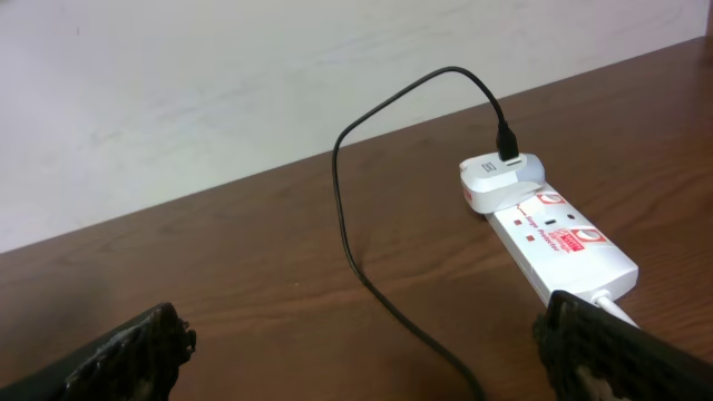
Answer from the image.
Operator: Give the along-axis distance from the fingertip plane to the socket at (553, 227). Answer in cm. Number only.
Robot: 18
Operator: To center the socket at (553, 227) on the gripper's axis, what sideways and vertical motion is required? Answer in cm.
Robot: right: 16 / down: 7
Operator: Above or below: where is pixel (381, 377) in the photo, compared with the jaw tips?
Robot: below
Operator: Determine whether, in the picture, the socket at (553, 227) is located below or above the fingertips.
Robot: above
